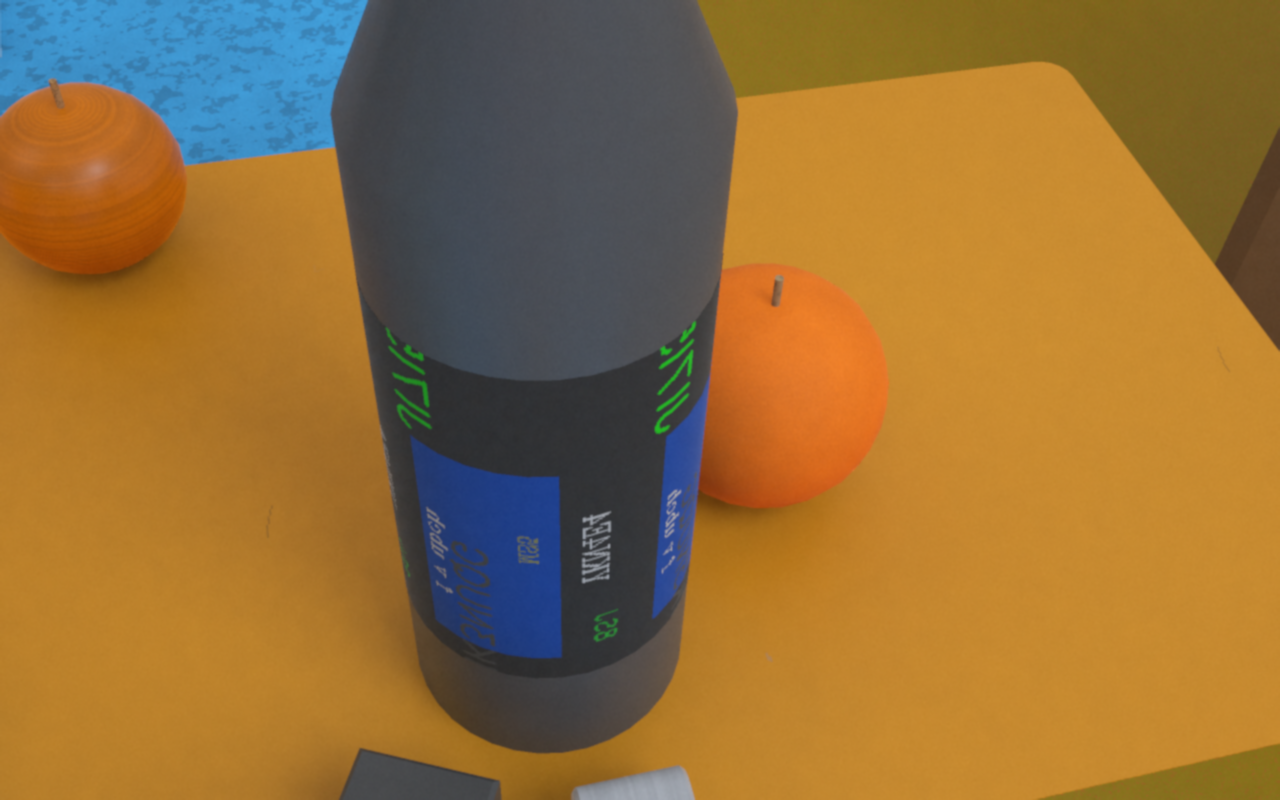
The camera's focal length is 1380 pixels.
The distance from the camera to pixel 843,566 is 16 inches.
From the lens, pixel 333,417 is about 18 inches away.
The distance from pixel 479,399 to pixel 843,566 is 7 inches.
The extra depth of pixel 807,415 over pixel 479,399 is 5 inches.
The estimated depth of pixel 173,169 from the camera is 19 inches.
The range from the camera to pixel 71,112 is 18 inches.
The depth of pixel 1149,327 is 19 inches.
